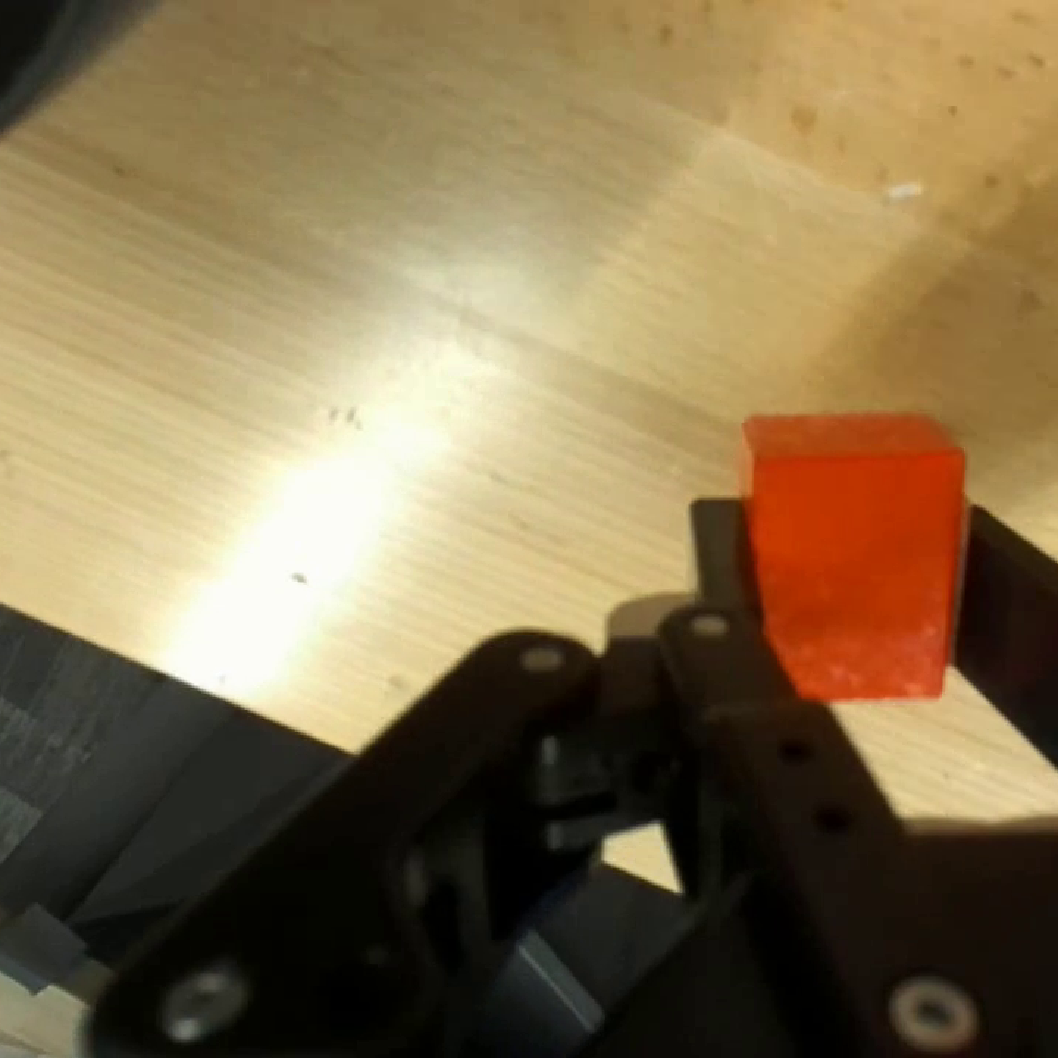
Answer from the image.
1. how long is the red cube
4.3 cm
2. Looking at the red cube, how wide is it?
3.0 cm
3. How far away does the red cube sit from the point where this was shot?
15.3 cm
